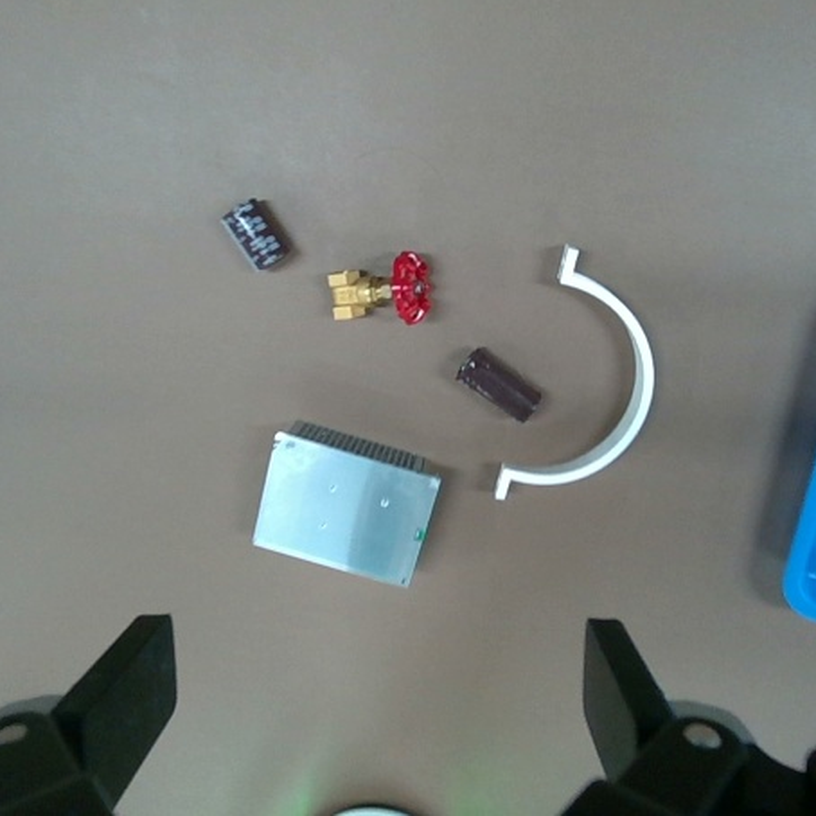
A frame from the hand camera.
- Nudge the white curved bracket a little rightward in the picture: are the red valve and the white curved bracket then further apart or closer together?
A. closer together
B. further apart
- B
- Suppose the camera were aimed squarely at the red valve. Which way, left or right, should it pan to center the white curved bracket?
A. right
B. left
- A
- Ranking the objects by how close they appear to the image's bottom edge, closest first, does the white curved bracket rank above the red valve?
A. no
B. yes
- B
